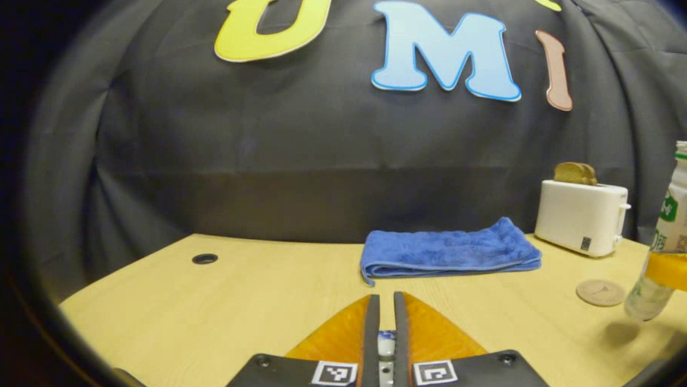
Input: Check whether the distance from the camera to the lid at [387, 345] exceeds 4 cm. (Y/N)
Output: Y
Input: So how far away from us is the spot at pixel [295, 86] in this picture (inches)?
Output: 19.9
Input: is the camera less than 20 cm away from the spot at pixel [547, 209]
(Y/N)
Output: N
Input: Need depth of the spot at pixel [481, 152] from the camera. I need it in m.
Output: 0.490
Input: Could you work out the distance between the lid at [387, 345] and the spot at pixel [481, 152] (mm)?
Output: 539
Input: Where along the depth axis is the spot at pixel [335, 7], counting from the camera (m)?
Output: 0.468
